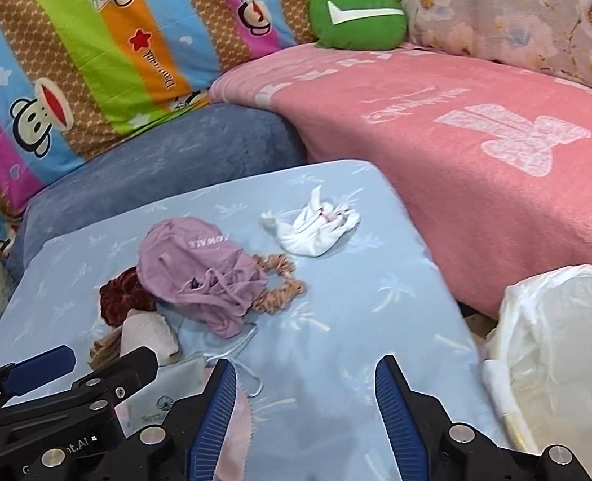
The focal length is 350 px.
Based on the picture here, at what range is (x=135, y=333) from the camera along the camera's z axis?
0.306m

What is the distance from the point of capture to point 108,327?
0.363m

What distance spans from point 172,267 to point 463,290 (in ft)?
1.385

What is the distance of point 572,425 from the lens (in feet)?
1.019

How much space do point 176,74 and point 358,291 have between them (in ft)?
3.124

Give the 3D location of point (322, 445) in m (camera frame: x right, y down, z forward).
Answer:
(0.019, 0.150, 0.224)

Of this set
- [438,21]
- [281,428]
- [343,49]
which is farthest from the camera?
[343,49]

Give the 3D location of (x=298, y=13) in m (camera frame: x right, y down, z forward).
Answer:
(0.003, -0.845, 1.093)

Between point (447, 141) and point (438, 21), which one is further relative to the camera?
point (438, 21)

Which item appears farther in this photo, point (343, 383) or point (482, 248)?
point (482, 248)

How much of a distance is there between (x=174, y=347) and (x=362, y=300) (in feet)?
0.604

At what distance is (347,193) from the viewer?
0.477 m

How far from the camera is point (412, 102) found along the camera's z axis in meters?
0.607

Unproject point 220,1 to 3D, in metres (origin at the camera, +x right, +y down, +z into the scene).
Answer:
(-0.238, -0.763, 0.899)

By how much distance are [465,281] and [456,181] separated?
0.508 ft

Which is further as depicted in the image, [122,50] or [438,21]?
[438,21]

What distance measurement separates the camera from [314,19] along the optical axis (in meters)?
1.118

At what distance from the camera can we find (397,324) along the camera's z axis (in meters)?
0.296

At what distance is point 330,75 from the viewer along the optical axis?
2.757ft

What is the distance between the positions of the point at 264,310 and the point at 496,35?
1.070 m

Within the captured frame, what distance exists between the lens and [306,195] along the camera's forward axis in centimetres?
49.0

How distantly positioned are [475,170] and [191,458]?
18.12 inches

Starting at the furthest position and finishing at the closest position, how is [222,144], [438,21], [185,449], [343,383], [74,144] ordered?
[438,21] → [74,144] → [222,144] → [343,383] → [185,449]
